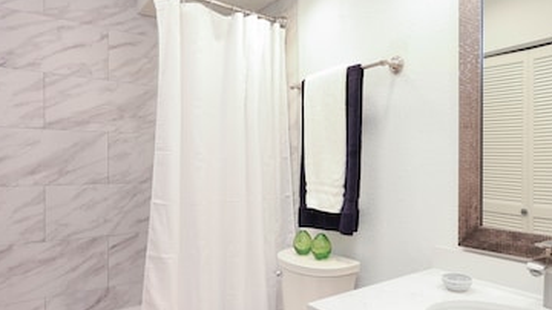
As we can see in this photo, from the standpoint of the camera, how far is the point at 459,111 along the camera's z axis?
1244 mm

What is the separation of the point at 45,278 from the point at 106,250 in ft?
1.03

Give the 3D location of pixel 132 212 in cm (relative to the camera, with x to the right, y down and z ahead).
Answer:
(-85, 35, 257)

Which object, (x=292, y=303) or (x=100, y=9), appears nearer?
(x=292, y=303)

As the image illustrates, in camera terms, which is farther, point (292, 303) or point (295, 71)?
point (295, 71)

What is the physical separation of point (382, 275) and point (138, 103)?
71.4 inches

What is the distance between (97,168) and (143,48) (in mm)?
782

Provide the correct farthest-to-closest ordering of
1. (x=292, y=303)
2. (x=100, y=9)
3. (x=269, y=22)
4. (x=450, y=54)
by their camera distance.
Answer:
(x=100, y=9)
(x=269, y=22)
(x=292, y=303)
(x=450, y=54)

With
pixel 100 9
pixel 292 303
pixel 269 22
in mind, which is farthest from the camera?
pixel 100 9

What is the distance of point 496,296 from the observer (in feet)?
3.47

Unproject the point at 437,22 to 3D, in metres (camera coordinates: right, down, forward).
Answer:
(0.58, -0.47, 1.33)

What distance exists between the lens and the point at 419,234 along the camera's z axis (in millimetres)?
1398

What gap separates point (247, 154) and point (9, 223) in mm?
1323

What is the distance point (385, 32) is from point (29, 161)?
6.43ft

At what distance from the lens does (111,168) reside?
2504 millimetres

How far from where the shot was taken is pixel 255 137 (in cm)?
192

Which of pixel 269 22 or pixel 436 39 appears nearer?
pixel 436 39

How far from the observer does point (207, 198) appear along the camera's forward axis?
5.99ft

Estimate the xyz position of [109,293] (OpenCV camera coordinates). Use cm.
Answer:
(-96, 82, 250)

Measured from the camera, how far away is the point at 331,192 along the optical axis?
1642mm

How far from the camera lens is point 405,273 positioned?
4.75 ft

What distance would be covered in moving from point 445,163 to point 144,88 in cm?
195

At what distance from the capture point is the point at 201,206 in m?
1.80
